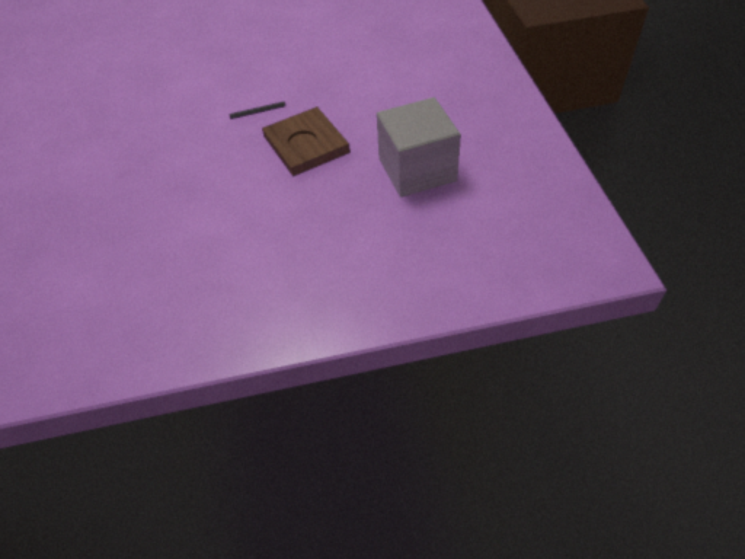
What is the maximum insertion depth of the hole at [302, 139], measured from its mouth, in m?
0.004
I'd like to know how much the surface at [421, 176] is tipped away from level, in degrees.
90
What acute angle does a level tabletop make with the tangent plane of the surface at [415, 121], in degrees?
0
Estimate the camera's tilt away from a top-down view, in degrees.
37
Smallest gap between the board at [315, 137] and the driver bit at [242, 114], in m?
0.029
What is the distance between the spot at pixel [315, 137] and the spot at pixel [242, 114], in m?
0.086
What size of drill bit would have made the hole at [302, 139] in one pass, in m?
0.026
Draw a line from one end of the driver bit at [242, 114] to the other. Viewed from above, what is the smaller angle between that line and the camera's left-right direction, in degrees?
17
